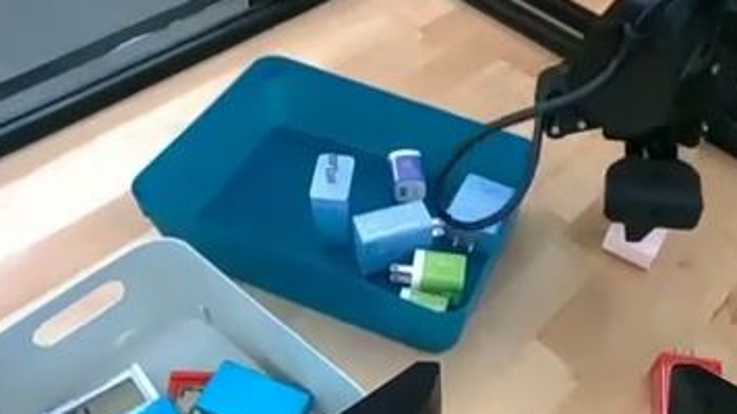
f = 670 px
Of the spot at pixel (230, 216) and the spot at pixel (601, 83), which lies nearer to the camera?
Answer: The spot at pixel (601, 83) is in front.
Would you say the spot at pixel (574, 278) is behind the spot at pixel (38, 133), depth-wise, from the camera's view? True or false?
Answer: False
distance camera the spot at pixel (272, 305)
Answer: Maybe 51 cm.
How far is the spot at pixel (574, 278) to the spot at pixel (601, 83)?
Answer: Roughly 21 cm.
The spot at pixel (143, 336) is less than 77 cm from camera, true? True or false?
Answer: True
